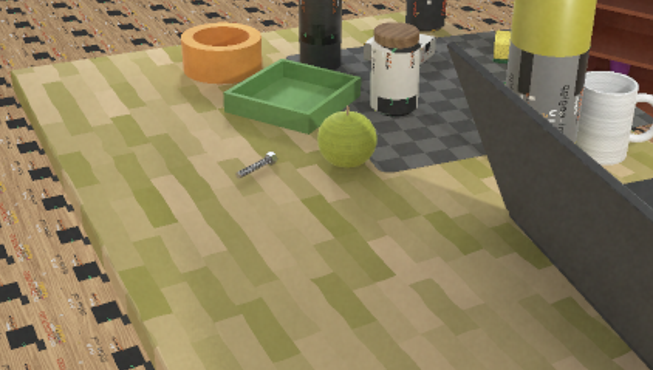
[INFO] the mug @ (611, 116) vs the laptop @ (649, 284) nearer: The laptop.
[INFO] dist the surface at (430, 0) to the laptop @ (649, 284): 0.84 meters.
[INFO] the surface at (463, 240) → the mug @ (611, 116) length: 0.26 meters.
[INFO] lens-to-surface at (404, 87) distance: 1.11 meters.
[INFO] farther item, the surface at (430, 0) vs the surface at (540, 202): The surface at (430, 0).
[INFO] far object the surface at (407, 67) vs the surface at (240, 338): The surface at (407, 67).
